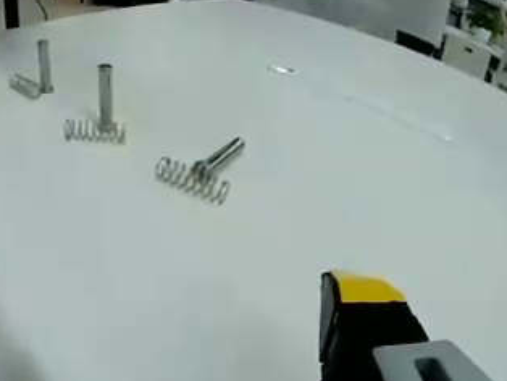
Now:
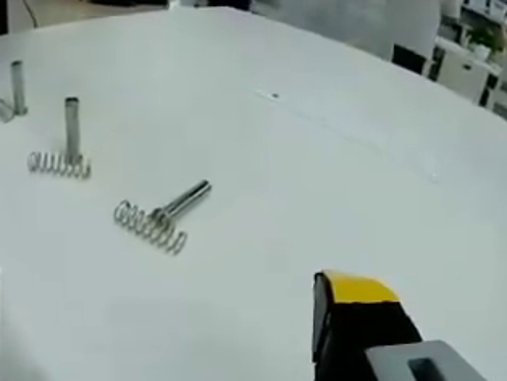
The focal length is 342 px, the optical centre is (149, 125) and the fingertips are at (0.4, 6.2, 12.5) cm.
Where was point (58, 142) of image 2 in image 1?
[91, 112]
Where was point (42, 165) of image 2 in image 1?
[77, 132]
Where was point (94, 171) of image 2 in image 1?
[128, 136]
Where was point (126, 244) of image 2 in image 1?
[166, 200]
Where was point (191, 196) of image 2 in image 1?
[228, 150]
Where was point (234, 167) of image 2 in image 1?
[259, 133]
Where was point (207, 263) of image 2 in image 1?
[243, 224]
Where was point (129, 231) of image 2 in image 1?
[171, 186]
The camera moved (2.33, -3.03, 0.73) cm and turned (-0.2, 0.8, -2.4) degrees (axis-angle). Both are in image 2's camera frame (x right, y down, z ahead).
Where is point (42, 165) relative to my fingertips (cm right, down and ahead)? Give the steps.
Match in image 1: (77, 132)
Lens distortion: small
With the camera's turn undone = (77, 132) rotated by (0.2, -0.8, 2.4) degrees = (72, 128)
Shift in y = 128 - 165 = -37 px
Pixels from centre = 128 - 125 = 3 px
Depth = (focal length * move down - pixels from centre * move ahead) / shift = (342 * (-3.03) - 3 * 0.73) / (-37) = (-1036.26 - 2.19) / (-37) = -1038.45 / (-37) = 28.1 cm
Right of the camera ~ -9.1 cm
Down from the camera ~ 3.4 cm
From the fingertips = (right, down, depth) - fingertips = (-9.1, 3.4, 28.1) - (0.4, 6.2, 12.5) = (-9.5, -2.8, 15.6) cm
Is that point where the fingertips would close? no
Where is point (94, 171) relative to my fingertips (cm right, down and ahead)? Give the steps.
Match in image 1: (128, 136)
Lens distortion: small
With the camera's turn undone = (128, 136) rotated by (0.2, -0.8, 2.4) degrees = (123, 134)
Shift in y = 134 - 171 = -37 px
Pixels from centre = 134 - 125 = 9 px
Depth = (focal length * move down - pixels from centre * move ahead) / shift = (342 * (-3.03) - 9 * 0.73) / (-37) = (-1036.26 - 6.57) / (-37) = -1042.83 / (-37) = 28.2 cm
Right of the camera ~ -4.7 cm
Down from the camera ~ 3.9 cm
From the fingertips = (right, down, depth) - fingertips = (-4.7, 3.9, 28.2) - (0.4, 6.2, 12.5) = (-5.1, -2.3, 15.7) cm
Is that point where the fingertips would close? no
